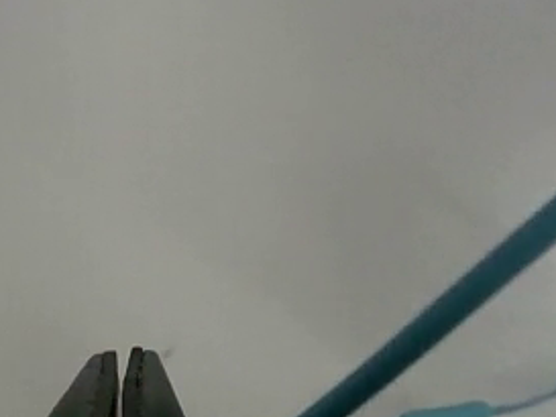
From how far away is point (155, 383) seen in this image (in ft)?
0.400

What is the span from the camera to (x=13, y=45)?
30.3cm

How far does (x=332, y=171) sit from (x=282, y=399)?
7.6 cm

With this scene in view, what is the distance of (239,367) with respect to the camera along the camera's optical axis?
0.264 m

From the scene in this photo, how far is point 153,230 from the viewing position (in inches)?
10.97

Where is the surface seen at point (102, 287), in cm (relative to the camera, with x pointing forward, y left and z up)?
(27.9, 6.2, -2.8)

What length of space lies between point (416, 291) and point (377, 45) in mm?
81

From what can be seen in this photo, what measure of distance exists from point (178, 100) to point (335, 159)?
0.196 feet

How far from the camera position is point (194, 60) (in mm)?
287

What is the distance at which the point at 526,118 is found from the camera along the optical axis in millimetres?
261

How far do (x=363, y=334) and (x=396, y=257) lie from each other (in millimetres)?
26

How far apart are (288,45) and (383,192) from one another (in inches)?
2.37

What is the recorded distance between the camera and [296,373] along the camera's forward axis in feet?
0.855

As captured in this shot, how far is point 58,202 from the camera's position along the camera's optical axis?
288 millimetres

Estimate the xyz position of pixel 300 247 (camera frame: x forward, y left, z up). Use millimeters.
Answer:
(267, -7, -13)

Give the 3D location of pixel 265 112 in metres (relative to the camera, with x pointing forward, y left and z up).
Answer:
(0.278, 0.005, 0.032)

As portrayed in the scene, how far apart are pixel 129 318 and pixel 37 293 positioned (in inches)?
1.47

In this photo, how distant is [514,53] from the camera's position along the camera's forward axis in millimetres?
265
